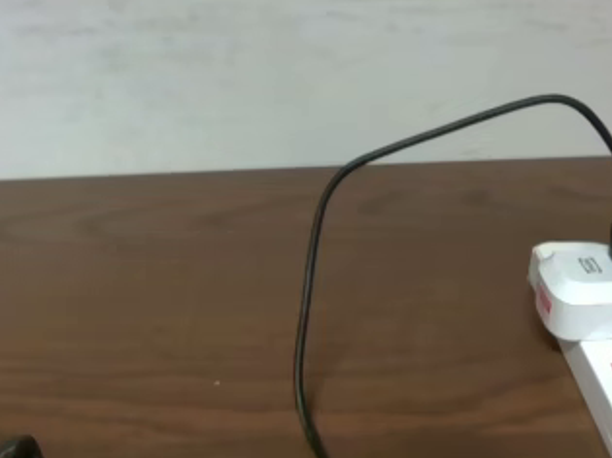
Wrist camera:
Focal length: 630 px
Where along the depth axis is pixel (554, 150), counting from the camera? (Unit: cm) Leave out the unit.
61.1

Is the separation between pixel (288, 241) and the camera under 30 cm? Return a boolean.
false

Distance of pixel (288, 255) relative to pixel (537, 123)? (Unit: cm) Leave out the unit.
29.3

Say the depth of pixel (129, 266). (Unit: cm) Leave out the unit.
48.6

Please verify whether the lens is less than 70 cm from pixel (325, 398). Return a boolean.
true

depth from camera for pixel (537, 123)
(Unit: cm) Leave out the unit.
60.0

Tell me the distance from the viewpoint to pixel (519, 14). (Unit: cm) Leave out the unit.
55.4

